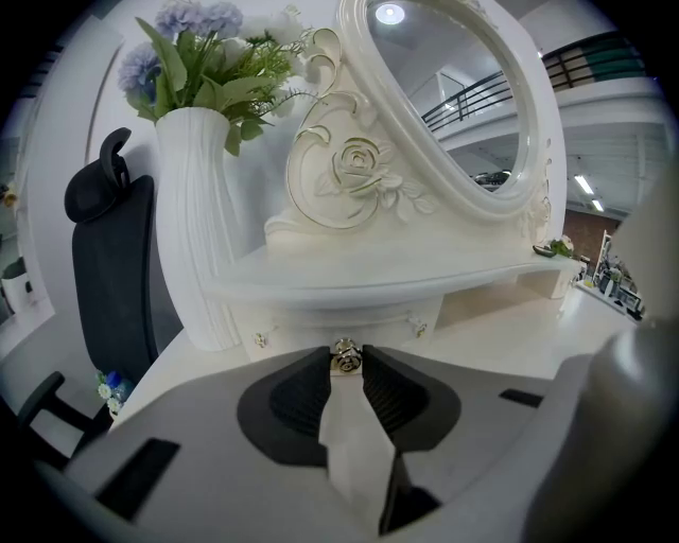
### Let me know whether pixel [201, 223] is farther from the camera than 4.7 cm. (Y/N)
Y.

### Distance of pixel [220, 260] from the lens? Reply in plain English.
Close to 12.4 cm.

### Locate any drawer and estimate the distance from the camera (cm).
[319, 328], 11.0 cm

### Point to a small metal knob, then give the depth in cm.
[345, 360], 10.4 cm

